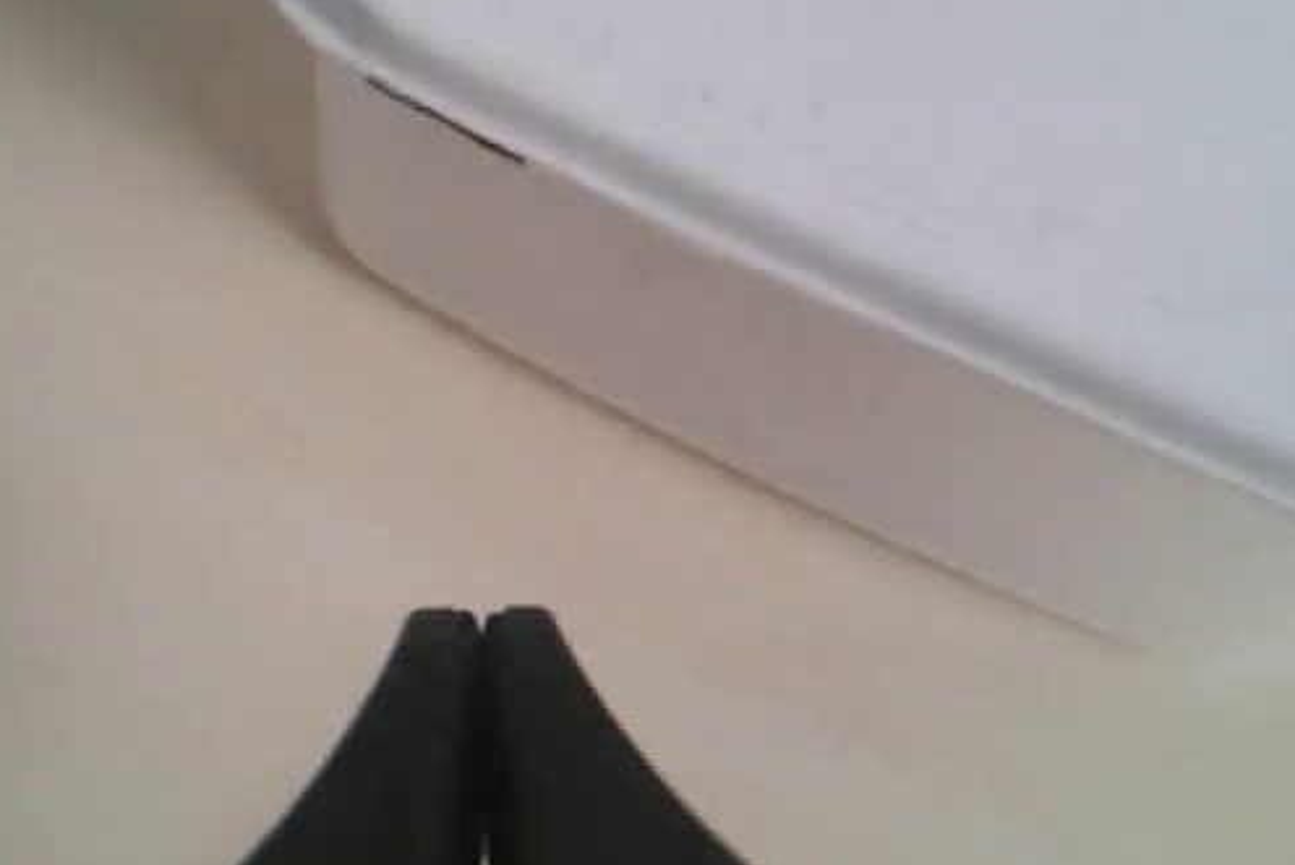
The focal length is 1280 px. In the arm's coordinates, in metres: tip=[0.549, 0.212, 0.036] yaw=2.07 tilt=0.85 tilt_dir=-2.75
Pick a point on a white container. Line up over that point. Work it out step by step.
White container: pixel (847, 113)
Spot straight below the gripper: (405, 817)
Error right in the picture ~ 0.051 m
Error up in the picture ~ 0.086 m
Picture right, in the arm's axes = (cos(yaw), sin(yaw)) = (cos(2.07), sin(2.07)) = (-0.479, 0.878)
Picture up, in the arm's axes = (-sin(yaw), cos(yaw)) = (-0.878, -0.479)
Move = error right * picture right + error up * picture up = 0.051 * (-0.479, 0.878) + 0.086 * (-0.878, -0.479) = (-0.100, 0.004) m
New position = tip + move = (0.549, 0.212) + (-0.100, 0.004) = (0.449, 0.216) m
Length of the move = sqrt((-0.100)**2 + 0.004**2) = 0.100 m
Lined up to begin with (within 0.02 m)? 0.100 >= 0.02, so no
